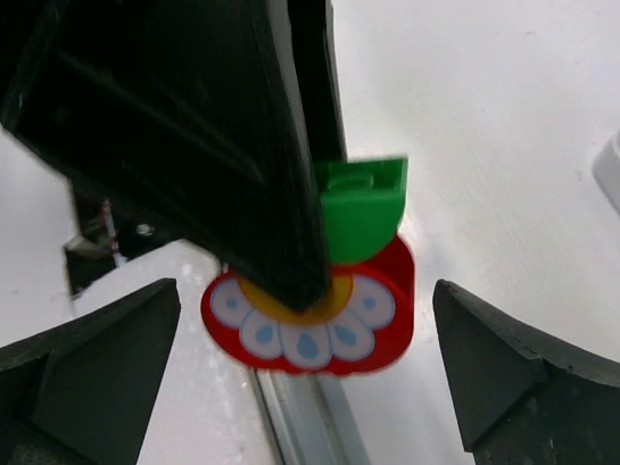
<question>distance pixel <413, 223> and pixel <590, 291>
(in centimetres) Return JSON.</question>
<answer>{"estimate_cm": 14.0}</answer>
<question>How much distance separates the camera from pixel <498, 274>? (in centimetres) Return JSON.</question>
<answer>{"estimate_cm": 33.9}</answer>
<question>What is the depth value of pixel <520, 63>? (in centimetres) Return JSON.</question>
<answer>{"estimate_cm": 38.7}</answer>
